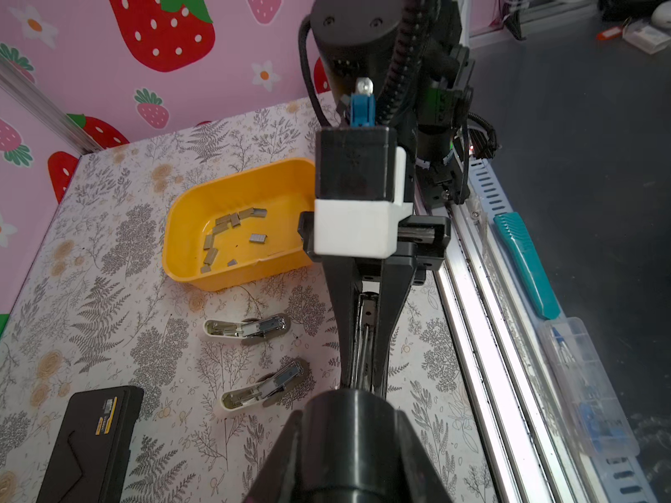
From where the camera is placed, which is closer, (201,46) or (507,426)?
(507,426)

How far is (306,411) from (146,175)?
2.273 ft

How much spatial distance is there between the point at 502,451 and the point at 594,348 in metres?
0.15

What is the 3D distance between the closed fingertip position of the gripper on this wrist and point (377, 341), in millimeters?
85

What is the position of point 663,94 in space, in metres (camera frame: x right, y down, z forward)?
(0.532, -0.238, 0.440)

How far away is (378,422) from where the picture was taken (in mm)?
70

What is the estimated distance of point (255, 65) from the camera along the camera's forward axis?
0.64 m

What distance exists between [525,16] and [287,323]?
2.523ft

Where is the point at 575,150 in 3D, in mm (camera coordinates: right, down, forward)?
(376, -147, 427)

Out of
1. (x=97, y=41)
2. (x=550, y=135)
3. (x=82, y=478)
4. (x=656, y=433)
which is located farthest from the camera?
(x=97, y=41)

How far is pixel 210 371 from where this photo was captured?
388 millimetres

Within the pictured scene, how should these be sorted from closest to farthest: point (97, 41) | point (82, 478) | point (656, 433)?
1. point (656, 433)
2. point (82, 478)
3. point (97, 41)

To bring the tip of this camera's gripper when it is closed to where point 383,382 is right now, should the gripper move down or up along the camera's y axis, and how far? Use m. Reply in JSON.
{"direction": "down", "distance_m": 0.026}

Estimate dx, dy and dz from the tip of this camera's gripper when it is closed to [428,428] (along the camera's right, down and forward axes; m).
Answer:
(0.101, 0.131, 0.209)

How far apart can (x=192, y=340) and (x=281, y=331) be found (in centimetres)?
13.8

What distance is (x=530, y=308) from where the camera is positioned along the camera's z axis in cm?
33.3

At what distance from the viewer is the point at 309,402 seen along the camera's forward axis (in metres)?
0.08

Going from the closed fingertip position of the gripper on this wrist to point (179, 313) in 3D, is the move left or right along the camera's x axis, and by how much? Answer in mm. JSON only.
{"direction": "left", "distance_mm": 243}

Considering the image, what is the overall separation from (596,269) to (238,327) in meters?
0.47

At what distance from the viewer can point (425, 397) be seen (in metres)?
0.32

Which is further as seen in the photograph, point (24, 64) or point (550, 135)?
point (24, 64)

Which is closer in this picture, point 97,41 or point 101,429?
point 101,429

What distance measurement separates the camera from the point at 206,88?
0.67 meters

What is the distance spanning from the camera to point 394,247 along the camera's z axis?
119 millimetres

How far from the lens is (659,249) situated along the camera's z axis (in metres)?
0.33

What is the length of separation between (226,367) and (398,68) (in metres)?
0.39

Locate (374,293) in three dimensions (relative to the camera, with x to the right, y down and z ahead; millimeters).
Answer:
(27, 27, 188)
